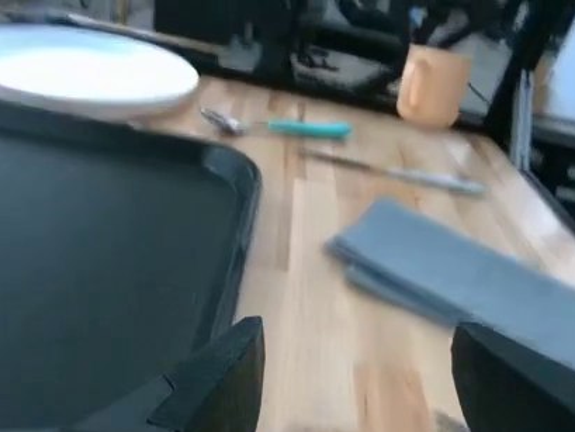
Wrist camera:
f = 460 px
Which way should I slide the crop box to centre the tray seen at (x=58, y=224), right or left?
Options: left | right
left
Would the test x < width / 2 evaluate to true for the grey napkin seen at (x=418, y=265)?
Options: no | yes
no
